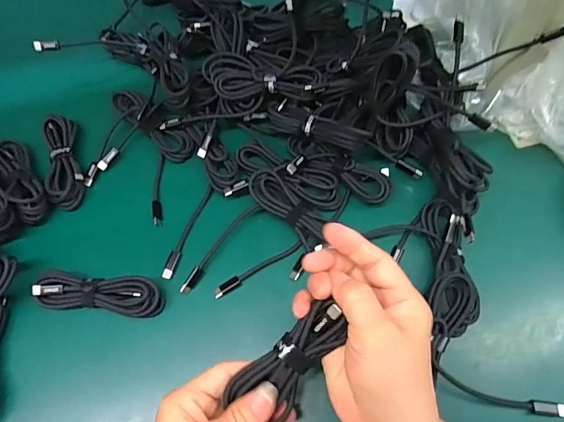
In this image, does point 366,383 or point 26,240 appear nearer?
point 366,383

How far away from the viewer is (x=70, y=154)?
41.8 cm

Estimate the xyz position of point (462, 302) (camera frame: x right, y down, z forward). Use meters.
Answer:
(0.144, 0.073, 0.319)

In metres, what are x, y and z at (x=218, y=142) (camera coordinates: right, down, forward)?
(-0.065, -0.070, 0.409)

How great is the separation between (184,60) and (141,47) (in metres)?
0.052

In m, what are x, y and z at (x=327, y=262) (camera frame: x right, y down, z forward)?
(0.031, 0.035, 0.268)

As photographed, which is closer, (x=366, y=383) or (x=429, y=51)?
(x=366, y=383)

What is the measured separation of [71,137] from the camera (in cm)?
42.9

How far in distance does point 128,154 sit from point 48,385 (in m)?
0.407

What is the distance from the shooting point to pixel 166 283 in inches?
14.32

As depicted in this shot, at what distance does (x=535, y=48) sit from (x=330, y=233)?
264 mm

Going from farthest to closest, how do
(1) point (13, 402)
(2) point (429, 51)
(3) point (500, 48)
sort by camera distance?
(1) point (13, 402) → (2) point (429, 51) → (3) point (500, 48)

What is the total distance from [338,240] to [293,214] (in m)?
0.109

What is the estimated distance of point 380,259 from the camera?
25.8 cm

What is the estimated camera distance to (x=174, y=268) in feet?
1.216

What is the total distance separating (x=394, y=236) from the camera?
0.373m

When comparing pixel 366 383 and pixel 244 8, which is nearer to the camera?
pixel 366 383

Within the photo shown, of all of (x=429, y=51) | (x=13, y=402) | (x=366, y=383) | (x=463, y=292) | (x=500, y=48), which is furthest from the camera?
(x=13, y=402)

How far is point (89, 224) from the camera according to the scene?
1.327 ft

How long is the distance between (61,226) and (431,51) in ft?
1.403

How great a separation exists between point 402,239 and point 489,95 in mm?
177

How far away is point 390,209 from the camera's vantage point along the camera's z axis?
0.386 metres

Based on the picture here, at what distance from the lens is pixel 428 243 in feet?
1.189
